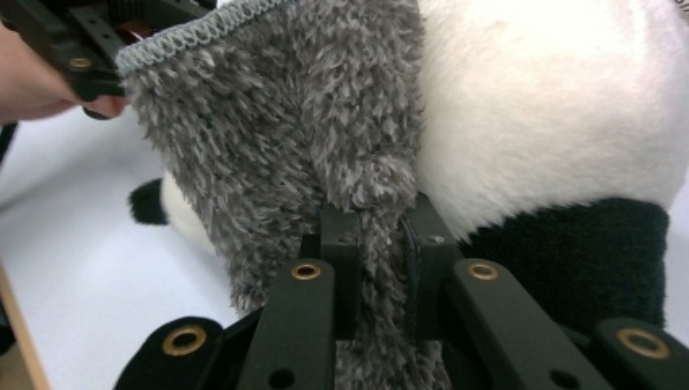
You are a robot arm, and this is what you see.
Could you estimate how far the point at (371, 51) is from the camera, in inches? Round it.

approximately 3in

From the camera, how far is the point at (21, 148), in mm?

approximately 360mm

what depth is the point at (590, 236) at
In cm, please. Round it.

approximately 10cm

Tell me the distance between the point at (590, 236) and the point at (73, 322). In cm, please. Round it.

approximately 31cm

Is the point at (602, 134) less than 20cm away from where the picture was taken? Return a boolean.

true

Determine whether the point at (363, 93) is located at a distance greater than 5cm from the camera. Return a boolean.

true

